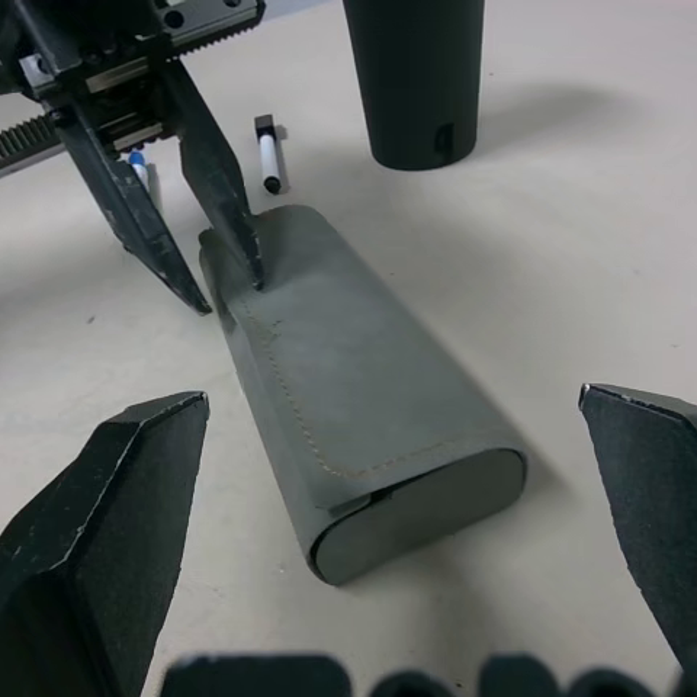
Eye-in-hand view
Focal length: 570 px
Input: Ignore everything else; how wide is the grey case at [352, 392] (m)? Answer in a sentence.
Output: From the image, the width of the grey case at [352, 392] is estimated at 0.052 metres.
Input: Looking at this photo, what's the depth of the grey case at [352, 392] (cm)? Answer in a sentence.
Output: From the viewpoint of this photo, the grey case at [352, 392] is 14.2 centimetres away.
